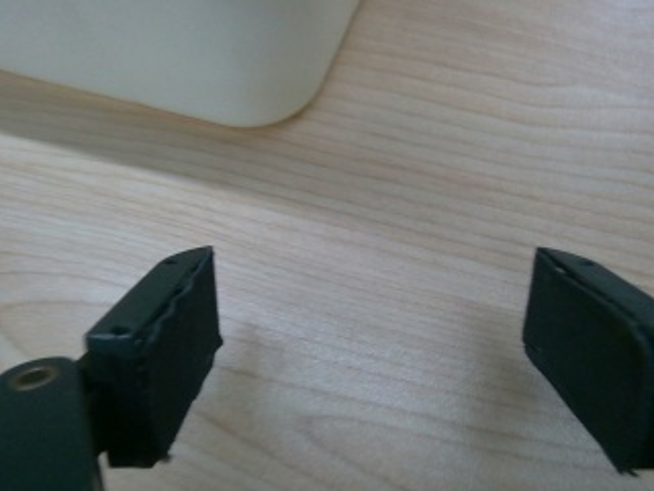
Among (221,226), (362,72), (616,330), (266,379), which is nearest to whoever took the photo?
(616,330)

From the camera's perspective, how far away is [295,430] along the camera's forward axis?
0.104 m

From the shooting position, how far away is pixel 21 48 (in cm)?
13.8

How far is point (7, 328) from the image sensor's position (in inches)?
4.67

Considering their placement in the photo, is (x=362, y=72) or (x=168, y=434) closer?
(x=168, y=434)

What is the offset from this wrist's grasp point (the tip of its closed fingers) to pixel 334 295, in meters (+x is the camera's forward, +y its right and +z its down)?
(0.007, -0.009, 0.007)

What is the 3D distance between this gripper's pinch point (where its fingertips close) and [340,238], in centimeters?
1.8

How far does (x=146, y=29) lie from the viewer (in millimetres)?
110

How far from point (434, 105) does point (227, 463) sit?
12.3 cm

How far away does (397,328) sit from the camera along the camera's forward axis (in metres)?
0.114

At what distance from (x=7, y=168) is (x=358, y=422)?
13.4cm

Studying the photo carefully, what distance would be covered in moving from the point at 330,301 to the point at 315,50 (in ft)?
0.250

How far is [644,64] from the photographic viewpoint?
0.154 metres

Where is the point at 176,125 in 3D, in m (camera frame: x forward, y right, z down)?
(0.149, -0.050, -0.040)

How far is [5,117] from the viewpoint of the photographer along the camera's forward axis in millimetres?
154

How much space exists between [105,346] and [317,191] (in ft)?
0.274

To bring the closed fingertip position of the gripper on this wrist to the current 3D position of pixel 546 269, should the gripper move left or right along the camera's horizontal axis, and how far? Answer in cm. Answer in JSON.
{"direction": "right", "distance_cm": 3.1}

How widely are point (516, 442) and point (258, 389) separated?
6.2cm

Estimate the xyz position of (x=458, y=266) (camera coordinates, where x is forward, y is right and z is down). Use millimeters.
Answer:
(121, 36, 6)

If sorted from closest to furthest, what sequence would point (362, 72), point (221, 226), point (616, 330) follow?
point (616, 330) < point (221, 226) < point (362, 72)

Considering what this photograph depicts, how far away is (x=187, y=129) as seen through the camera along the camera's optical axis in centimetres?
14.8

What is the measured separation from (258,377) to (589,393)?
72 millimetres

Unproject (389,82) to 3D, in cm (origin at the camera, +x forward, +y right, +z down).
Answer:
(15.4, 2.2, -5.7)

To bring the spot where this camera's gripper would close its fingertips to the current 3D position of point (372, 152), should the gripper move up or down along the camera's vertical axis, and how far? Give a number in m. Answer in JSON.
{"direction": "up", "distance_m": 0.036}

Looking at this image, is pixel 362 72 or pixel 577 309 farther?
pixel 362 72

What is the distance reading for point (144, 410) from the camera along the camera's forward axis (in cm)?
6.4

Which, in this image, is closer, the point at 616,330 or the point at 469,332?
the point at 616,330
